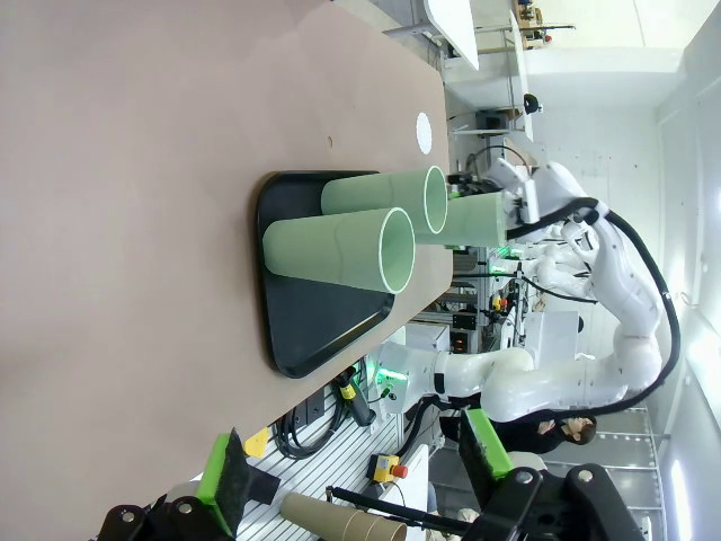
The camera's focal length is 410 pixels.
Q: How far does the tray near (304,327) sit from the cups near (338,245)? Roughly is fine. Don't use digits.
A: one hundred seventy-seven millimetres
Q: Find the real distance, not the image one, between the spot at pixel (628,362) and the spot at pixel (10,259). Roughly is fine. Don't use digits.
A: nine hundred eighty-four millimetres
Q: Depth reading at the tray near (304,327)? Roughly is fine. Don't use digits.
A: five hundred thirty-six millimetres
